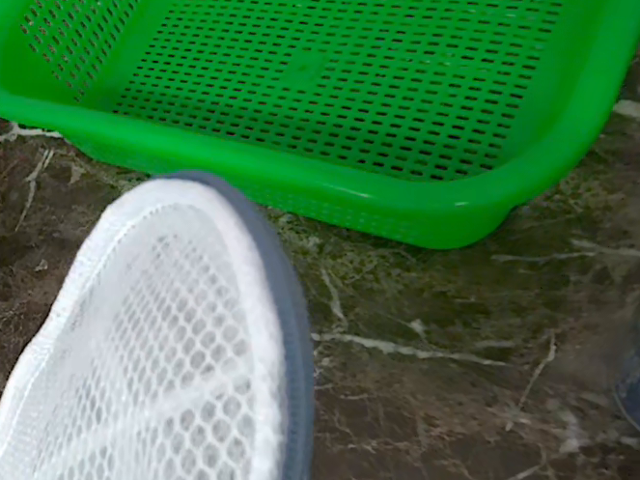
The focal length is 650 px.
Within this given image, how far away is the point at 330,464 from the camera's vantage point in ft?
1.123

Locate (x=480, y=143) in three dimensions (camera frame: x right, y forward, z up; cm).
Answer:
(8.6, 41.9, 4.8)

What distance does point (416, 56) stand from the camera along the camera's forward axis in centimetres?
45.7

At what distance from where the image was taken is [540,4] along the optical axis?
46.0 centimetres

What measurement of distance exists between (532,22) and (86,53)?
11.78 inches

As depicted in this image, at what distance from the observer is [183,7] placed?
53.1cm

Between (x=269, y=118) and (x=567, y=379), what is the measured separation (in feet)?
0.773

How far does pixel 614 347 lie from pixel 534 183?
0.351 ft

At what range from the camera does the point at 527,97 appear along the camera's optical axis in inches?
16.88

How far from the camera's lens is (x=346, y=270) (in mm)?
398

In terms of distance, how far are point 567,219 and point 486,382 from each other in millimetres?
96

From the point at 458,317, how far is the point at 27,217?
0.315 metres

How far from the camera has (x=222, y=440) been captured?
101mm

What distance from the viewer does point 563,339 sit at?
0.358 m

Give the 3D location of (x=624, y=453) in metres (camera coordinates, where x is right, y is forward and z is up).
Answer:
(0.135, 0.326, -0.095)

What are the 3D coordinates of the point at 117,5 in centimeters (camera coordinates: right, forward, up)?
(-16.0, 51.1, 16.6)

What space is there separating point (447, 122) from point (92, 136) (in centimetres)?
21.1

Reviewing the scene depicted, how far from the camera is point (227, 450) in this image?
100mm
